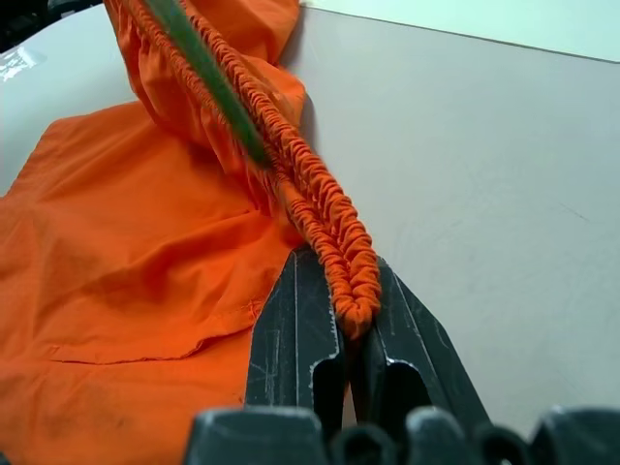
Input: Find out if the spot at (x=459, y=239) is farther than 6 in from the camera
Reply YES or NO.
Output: YES.
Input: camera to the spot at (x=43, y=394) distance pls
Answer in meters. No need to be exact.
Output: 0.15 m from the camera.
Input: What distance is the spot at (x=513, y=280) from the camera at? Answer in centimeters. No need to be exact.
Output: Looks like 16 cm.
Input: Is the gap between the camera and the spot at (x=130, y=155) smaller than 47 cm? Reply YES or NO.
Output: YES.
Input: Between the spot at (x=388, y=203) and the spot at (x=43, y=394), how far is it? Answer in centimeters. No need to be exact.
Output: Looks like 18 cm.
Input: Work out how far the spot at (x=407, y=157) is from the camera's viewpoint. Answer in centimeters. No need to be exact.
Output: Its depth is about 23 cm.
